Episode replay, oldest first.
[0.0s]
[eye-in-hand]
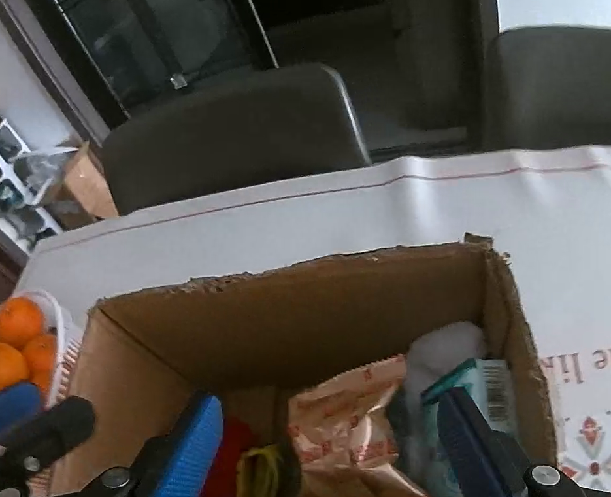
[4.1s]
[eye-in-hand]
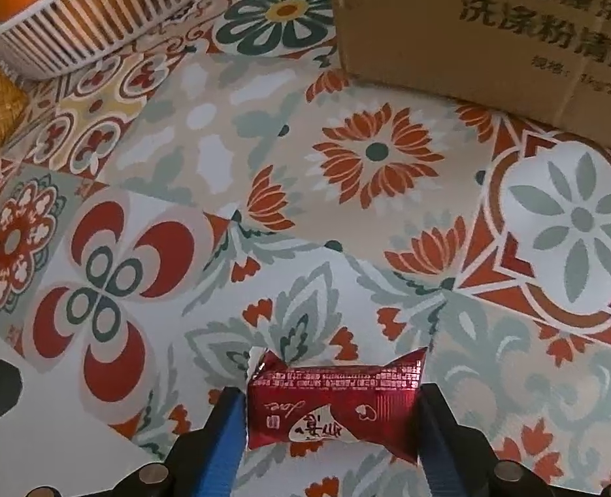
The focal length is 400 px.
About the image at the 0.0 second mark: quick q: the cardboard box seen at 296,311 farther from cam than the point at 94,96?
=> No.
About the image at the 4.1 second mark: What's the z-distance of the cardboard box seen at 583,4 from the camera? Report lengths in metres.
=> ~0.094 m.
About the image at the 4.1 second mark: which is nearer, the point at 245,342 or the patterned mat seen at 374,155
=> The point at 245,342.
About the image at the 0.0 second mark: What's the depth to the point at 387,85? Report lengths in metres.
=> ~1.918 m.
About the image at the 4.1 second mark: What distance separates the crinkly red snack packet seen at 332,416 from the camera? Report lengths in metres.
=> ~0.103 m.
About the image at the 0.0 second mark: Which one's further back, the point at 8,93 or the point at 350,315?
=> The point at 8,93.
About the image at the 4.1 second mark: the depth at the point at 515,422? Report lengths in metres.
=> ~0.114 m.
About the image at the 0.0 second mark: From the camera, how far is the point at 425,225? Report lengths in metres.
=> ~0.381 m.
